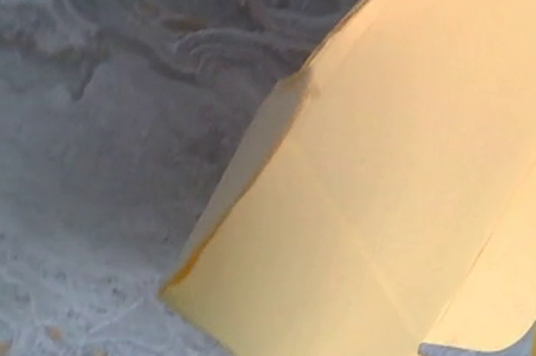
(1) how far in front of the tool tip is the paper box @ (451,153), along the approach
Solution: Around 0.088 m to go.
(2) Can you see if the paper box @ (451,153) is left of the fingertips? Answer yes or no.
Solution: no
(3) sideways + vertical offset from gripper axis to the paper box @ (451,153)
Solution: You'd move 0.056 m right and 0.024 m down.
